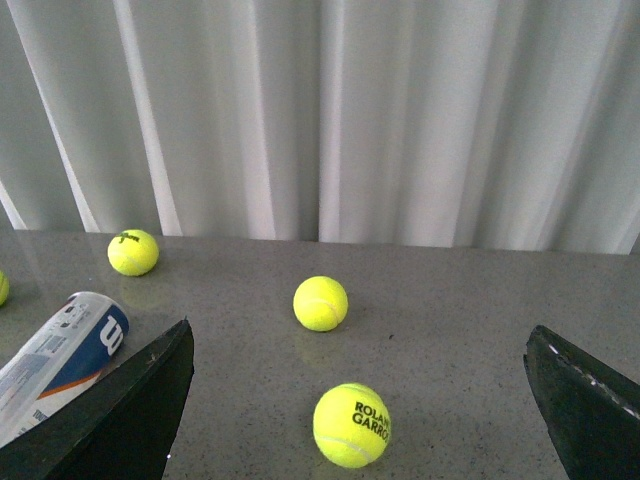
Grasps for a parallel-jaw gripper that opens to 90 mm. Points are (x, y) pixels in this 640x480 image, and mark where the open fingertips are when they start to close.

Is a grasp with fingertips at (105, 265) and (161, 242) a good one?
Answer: Yes

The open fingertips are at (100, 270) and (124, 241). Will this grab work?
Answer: No

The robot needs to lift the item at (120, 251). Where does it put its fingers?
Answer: [[103, 264], [163, 244]]

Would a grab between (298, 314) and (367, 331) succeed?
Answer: No

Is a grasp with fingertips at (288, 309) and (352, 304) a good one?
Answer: Yes

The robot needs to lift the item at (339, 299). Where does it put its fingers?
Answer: [[288, 308], [352, 305]]

